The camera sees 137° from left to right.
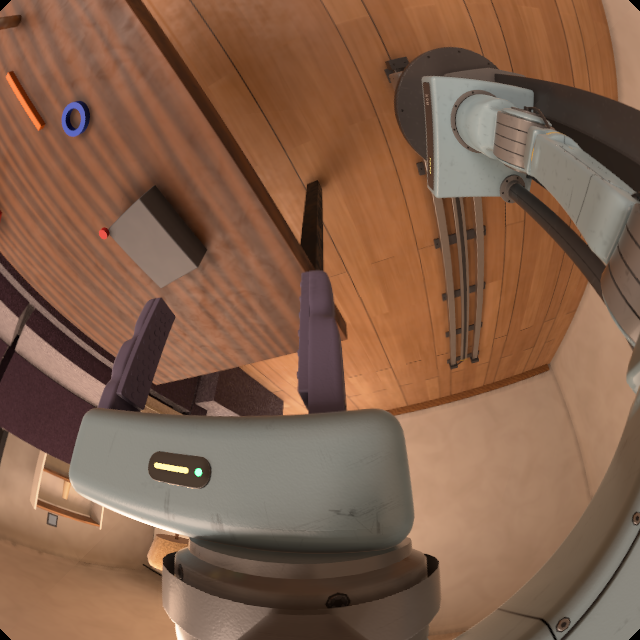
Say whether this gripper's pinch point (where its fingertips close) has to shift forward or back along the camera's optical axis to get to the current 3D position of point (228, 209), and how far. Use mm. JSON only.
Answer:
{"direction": "forward", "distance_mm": 208}

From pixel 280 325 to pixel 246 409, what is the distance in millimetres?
1804

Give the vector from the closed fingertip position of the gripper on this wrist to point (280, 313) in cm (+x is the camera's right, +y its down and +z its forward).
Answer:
(-6.5, 0.3, 36.7)

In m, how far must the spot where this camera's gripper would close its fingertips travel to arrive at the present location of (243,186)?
0.26

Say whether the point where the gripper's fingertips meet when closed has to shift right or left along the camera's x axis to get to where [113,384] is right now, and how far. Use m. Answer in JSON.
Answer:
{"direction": "left", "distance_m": 0.078}

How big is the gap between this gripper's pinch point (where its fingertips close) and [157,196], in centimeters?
30.8

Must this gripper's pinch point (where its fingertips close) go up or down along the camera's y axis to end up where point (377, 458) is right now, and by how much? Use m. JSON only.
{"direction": "down", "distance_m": 0.043}

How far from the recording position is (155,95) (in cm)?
19.2

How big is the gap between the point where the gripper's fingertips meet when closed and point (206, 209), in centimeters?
28.7

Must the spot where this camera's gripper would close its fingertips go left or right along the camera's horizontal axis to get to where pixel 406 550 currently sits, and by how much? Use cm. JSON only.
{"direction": "right", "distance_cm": 2.6}

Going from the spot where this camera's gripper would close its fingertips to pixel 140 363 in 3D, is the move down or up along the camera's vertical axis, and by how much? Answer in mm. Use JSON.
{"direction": "down", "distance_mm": 34}

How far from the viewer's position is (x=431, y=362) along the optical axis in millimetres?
2116

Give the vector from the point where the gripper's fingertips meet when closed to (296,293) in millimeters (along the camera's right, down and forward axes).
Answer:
(-32, -29, 329)

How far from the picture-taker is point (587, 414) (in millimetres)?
1505

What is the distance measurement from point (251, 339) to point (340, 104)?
35.19 inches

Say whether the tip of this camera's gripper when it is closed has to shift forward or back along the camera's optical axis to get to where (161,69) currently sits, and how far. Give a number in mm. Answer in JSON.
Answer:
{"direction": "forward", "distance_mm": 51}

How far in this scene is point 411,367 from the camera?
2169 millimetres

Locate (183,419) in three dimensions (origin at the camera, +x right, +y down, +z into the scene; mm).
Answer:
(-36, 26, 61)

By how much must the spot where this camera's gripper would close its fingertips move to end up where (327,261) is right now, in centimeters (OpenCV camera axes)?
(4.6, -28.4, 123.1)

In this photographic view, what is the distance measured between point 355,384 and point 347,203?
5.587ft
